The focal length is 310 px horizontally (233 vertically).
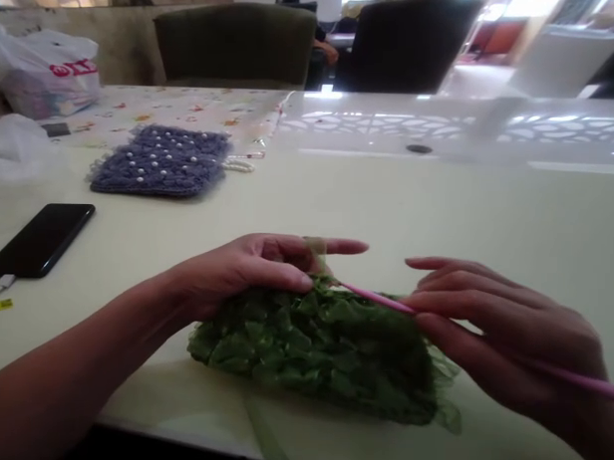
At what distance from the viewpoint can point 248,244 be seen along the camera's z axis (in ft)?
0.745

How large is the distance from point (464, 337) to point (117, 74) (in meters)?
1.714

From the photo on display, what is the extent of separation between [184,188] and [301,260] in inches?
11.94

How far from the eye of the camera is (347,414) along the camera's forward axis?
0.219 metres

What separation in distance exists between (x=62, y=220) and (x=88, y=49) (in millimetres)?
841

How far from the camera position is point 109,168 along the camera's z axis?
0.476m

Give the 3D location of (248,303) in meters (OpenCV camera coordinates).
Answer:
(-0.041, 0.067, 0.212)

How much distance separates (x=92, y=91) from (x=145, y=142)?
53.0 centimetres

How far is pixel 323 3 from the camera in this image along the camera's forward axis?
2660 mm

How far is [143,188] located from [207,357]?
0.378m

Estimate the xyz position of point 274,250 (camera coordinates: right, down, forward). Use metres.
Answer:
(-0.026, 0.021, 0.239)

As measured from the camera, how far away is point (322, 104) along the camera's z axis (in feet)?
18.754

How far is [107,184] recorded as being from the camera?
465 millimetres

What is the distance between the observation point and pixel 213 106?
2.941 feet

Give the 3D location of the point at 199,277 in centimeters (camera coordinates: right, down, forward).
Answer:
(-7.1, 4.2, 19.6)

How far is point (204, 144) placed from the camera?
591 mm

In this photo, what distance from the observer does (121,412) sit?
0.736ft
